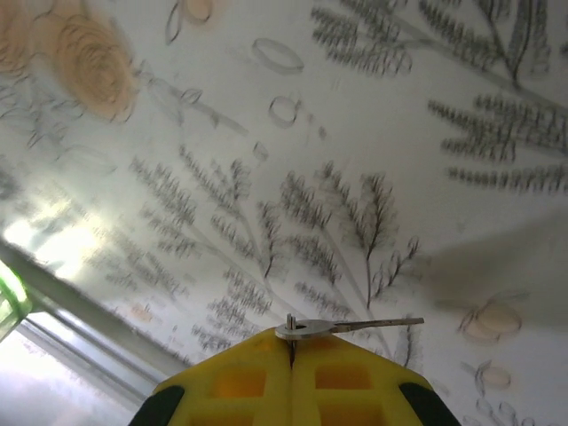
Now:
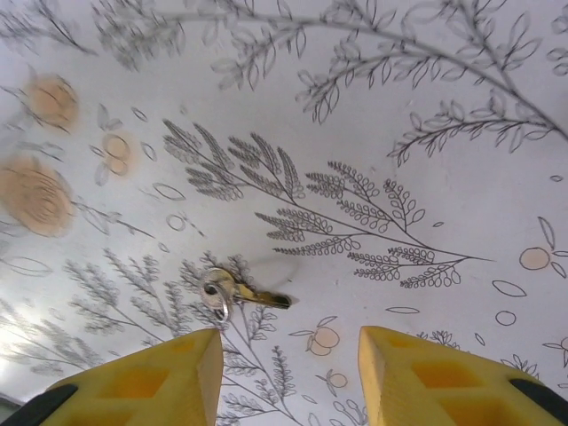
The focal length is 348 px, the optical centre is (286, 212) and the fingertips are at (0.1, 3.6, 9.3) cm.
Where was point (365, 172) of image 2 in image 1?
out of view
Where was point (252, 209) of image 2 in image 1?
[424, 95]
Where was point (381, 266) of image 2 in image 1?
out of view
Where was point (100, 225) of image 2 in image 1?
[173, 107]
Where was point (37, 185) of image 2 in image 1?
[89, 42]
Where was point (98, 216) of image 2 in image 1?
[169, 94]
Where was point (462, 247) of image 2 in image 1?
out of view
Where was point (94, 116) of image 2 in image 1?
out of view
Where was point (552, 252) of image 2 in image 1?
out of view
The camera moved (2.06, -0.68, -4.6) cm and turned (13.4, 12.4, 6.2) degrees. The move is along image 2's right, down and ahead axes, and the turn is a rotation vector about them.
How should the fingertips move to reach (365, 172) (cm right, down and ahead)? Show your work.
In image 1: out of view, so can't triangulate
Depth ≈ 10.7 cm
Right of the camera = (x - centre x) × depth / focal length = (365 - 286) × 10.7 / 348 = 2.4 cm
Down from the camera = (y - centre y) × depth / focal length = (172 - 212) × 10.7 / 348 = -1.2 cm
Offset = (right, down, depth) - fingertips = (2.4, -1.2, 10.7) - (0.1, 3.6, 9.3) = (2.3, -4.8, 1.4) cm
Between the fingers? no
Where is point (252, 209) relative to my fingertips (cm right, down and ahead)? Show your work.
In image 1: (424, 95)
Lens distortion: small
With the camera's turn undone = (424, 95) rotated by (-13.4, -12.4, -6.2) degrees = (330, 176)
Disparity in x = 330 - 252 = 78 px
Pixels from centre = 330 - 286 = 44 px
Depth = (focal length × move right - pixels from centre × move ahead) / disparity = (348 × 2.06 - 44 × (-4.6)) / 78 = (716.88 - (-202.4)) / 78 = 919.28 / 78 = 11.8 cm
Right of the camera = (x - centre x) × depth / focal length = (252 - 286) × 11.8 / 348 = -1.2 cm
Down from the camera = (y - centre y) × depth / focal length = (209 - 212) × 11.8 / 348 = -0.1 cm
Offset = (right, down, depth) - fingertips = (-1.2, -0.1, 11.8) - (0.1, 3.6, 9.3) = (-1.3, -3.7, 2.5) cm
Between the fingers? no
